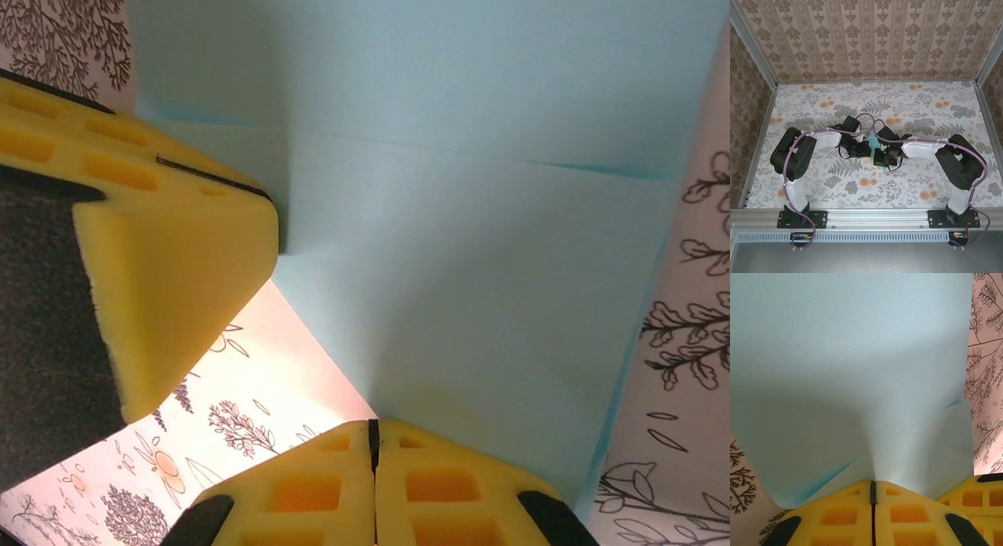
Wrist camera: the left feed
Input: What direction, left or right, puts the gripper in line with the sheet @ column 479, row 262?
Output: Horizontally, the sheet @ column 479, row 262 is offset from the gripper to the right.
